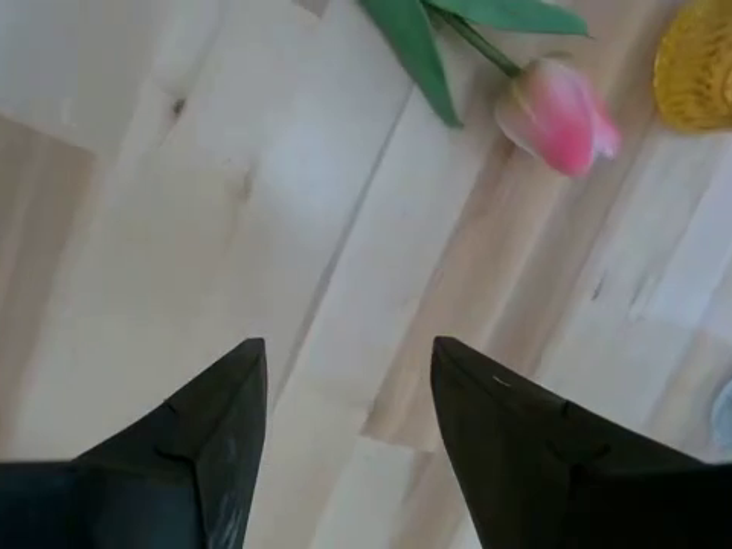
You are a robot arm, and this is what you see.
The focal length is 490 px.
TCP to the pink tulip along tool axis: 0.087 m.
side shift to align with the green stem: Right: 0.058 m.
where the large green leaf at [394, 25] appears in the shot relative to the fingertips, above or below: Above.
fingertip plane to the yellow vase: 0.120 m.
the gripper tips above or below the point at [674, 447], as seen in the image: Above.
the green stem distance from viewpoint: 0.187 m.
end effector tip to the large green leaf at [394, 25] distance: 0.131 m.
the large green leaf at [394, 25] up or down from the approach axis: Up.
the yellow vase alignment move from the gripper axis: Right: 0.158 m, up: 0.066 m.
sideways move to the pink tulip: Right: 0.078 m.
